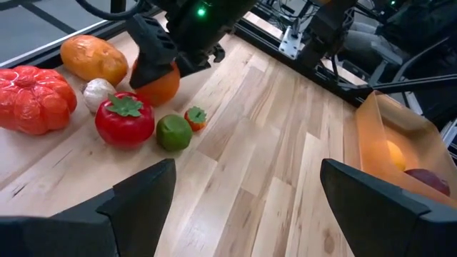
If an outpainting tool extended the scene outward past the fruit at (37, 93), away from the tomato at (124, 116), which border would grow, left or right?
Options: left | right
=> left
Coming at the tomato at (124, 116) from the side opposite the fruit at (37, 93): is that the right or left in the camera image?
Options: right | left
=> right
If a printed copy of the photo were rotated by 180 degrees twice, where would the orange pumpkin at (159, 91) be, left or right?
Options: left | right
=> left
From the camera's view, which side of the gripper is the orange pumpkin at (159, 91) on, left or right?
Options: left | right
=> left
